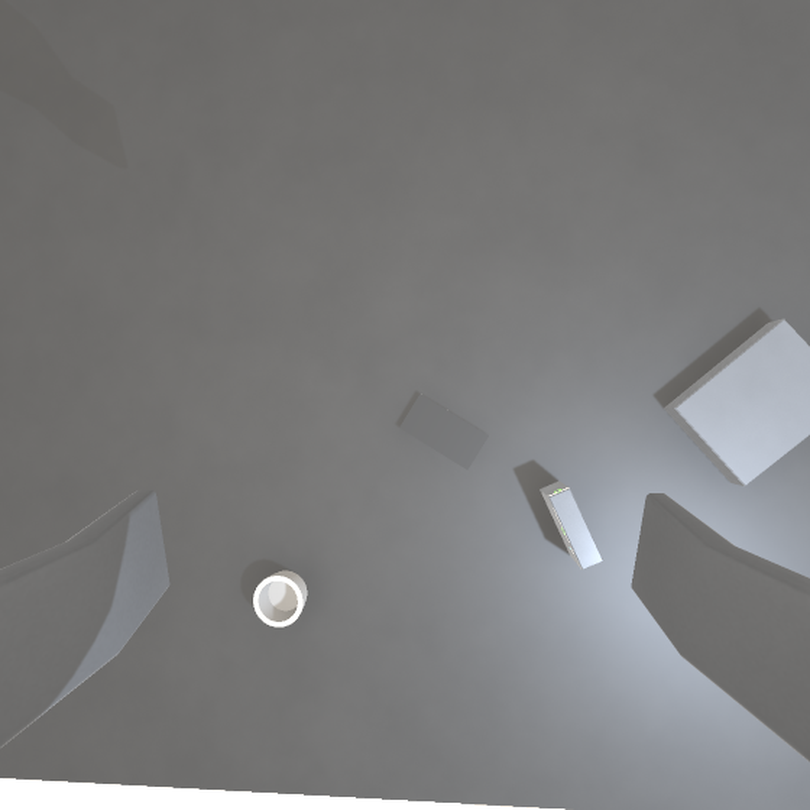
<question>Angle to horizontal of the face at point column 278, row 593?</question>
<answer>Approx. 0 deg.</answer>
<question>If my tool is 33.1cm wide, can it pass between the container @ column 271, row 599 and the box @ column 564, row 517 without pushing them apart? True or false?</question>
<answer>False.</answer>
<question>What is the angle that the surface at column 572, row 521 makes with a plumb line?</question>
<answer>Approx. 89 deg.</answer>
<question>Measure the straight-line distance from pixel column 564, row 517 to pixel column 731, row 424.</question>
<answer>Approx. 13.1cm.</answer>
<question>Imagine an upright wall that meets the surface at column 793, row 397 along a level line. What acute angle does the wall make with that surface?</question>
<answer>Approx. 90 deg.</answer>
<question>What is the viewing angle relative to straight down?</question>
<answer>Approx. 5 deg.</answer>
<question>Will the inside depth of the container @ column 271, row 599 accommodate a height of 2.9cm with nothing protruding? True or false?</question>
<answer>False.</answer>
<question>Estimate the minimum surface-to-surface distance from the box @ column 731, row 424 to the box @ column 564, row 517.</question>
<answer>Approx. 9.1cm.</answer>
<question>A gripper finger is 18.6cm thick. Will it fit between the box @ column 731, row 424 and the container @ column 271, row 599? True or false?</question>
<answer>True.</answer>
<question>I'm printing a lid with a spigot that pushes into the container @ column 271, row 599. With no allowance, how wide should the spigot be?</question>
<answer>Approx. 3.0cm.</answer>
